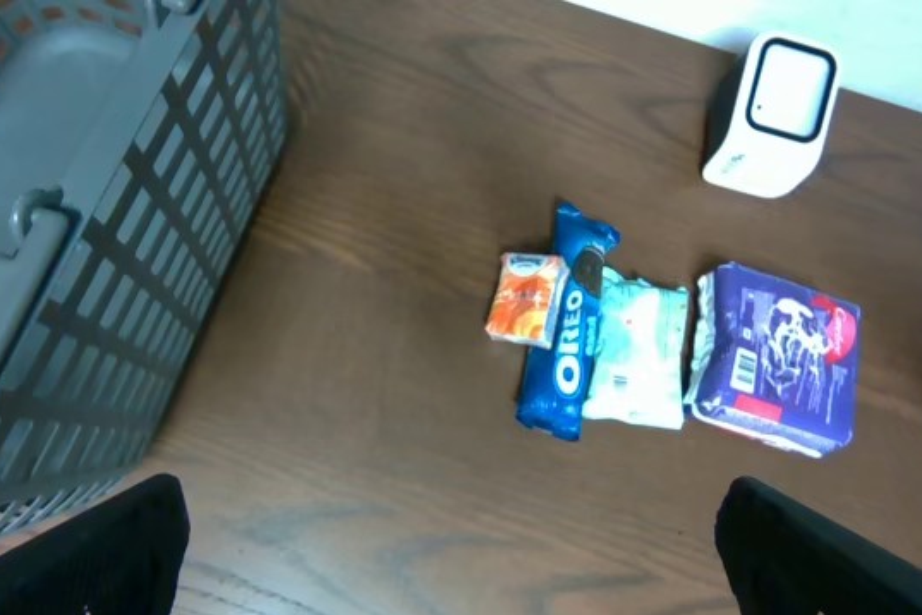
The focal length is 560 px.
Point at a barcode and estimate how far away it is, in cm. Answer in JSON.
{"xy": [744, 375], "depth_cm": 42.5}
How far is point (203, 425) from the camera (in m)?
0.428
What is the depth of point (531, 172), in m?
0.519
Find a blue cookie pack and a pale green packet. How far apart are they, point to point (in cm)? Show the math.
Blue cookie pack: at (560, 366), depth ≈ 43.8 cm
Pale green packet: at (644, 310), depth ≈ 45.4 cm
Offset in the image plane ≈ 8.5 cm
Depth offset = 45.4 - 43.8 = 1.6 cm
Straight-line distance = √(offset in the image plane² + depth offset²) = √(8.5² + 1.6²) = 8.6 cm
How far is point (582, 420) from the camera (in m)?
0.463
